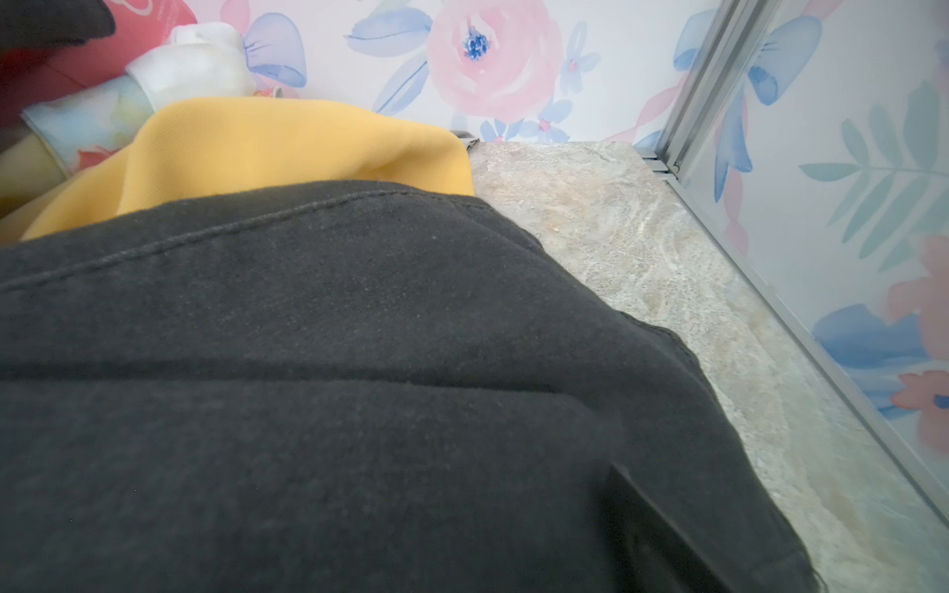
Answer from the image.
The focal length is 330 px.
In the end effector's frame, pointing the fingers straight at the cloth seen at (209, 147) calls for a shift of 3.1 in to the left and 3.1 in up.
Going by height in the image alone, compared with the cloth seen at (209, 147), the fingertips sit lower.
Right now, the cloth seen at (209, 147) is 5.0 in from the gripper tips.
